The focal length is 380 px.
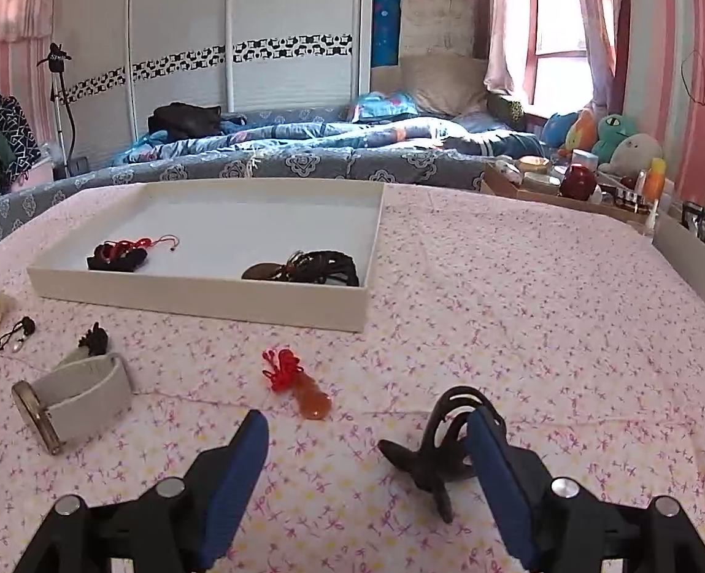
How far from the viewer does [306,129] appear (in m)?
1.611

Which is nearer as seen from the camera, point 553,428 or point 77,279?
point 553,428

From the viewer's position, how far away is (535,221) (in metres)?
0.438

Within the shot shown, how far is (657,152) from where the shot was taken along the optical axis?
0.770 metres

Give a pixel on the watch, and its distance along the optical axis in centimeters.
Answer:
(70,402), 14.6 centimeters

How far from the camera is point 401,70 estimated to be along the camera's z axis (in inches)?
98.13

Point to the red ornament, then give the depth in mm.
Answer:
[294,380], 201 mm

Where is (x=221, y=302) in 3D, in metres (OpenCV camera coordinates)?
(-0.090, 0.010, 0.250)

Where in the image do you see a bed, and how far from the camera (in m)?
(304, 150), 0.928 m

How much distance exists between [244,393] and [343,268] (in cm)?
13.0

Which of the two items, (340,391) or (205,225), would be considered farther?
(205,225)

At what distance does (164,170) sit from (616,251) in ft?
3.250

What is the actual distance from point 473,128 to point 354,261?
1.959 metres

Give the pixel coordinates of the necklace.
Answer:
[15,337]

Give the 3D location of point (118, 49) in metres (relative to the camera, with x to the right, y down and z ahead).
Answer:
(-2.019, -2.080, 2.300)

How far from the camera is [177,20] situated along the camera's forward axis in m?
2.230

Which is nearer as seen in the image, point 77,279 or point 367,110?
point 77,279

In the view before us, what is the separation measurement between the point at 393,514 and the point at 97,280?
0.898 ft

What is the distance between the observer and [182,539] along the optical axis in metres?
0.058

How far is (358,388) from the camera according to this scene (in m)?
0.207

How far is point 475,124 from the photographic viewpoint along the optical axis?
200.1cm
